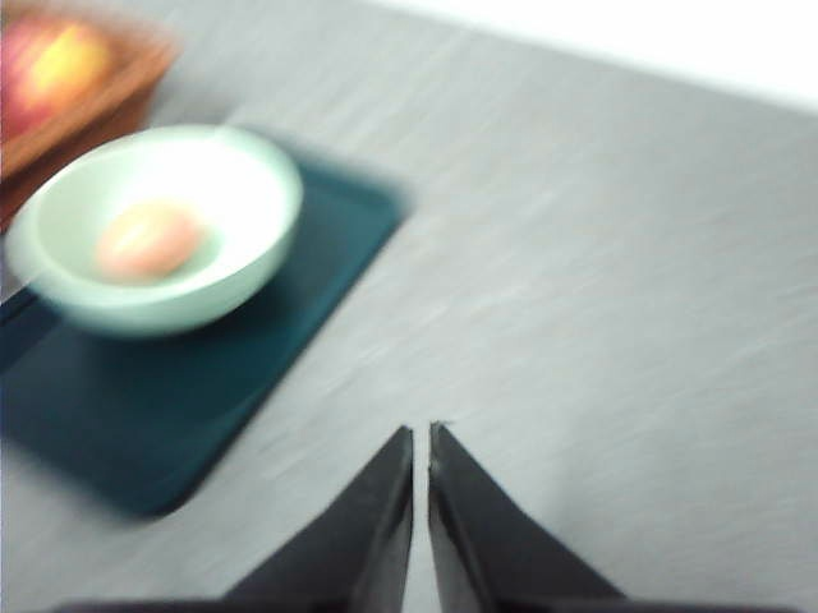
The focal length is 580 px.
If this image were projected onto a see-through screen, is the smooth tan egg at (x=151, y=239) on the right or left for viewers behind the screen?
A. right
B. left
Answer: A
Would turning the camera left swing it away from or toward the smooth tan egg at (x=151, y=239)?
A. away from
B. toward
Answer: B
